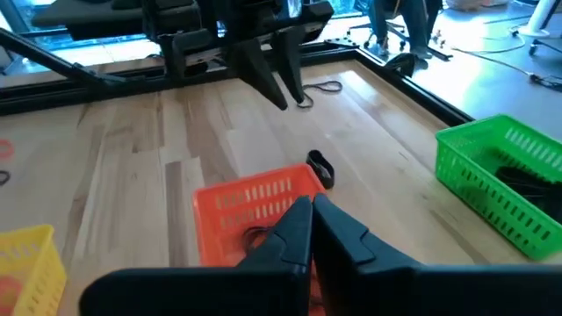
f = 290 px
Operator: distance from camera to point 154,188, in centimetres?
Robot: 33.8 cm.
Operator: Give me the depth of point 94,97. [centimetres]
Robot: 50.0 cm.
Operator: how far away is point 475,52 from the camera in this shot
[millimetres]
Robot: 2860 mm.
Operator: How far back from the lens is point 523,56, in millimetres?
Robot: 2752 mm.
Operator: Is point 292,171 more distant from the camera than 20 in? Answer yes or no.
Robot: No.
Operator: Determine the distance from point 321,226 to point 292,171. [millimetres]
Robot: 198 mm.
